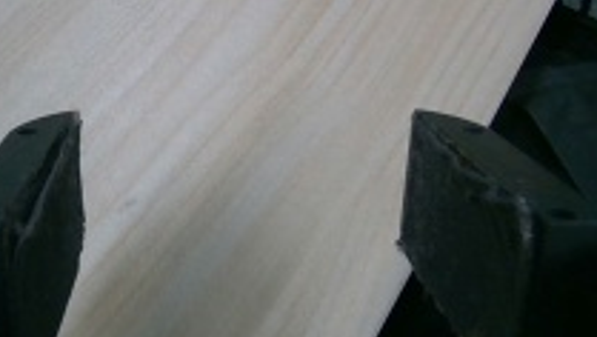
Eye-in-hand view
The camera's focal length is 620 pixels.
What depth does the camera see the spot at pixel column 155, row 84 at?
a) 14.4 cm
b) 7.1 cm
a) 14.4 cm
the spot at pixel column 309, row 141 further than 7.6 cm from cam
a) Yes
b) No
a) Yes
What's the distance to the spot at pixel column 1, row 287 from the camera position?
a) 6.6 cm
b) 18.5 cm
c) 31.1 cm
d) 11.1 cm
a) 6.6 cm
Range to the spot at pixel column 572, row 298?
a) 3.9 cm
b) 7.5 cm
b) 7.5 cm
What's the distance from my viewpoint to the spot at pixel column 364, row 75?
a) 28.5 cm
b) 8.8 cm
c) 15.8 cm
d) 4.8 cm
c) 15.8 cm
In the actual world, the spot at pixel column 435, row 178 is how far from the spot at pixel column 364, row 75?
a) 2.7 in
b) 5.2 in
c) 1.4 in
a) 2.7 in
